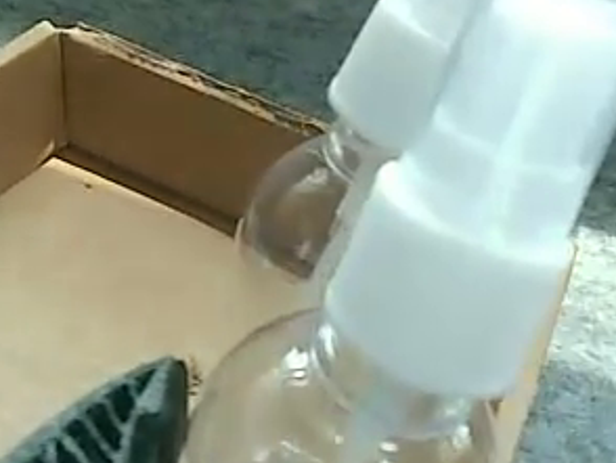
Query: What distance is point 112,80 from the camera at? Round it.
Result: Somewhere near 0.26 meters.
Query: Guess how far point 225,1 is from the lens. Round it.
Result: Approximately 0.36 meters.
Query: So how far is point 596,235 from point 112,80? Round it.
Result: About 0.16 meters.
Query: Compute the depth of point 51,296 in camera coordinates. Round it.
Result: I'd say 0.24 meters.
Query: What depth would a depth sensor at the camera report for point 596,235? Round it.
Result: Roughly 0.30 meters from the viewpoint.
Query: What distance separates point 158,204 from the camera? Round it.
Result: Maybe 0.27 meters.
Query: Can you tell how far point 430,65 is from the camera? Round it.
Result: That's 0.12 meters.
